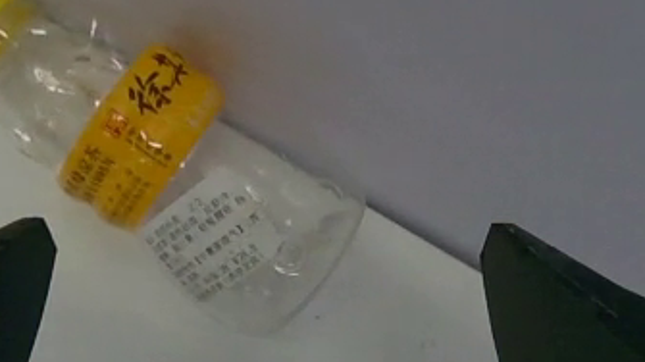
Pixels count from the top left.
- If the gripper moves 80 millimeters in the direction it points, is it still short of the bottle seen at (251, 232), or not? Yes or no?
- No.
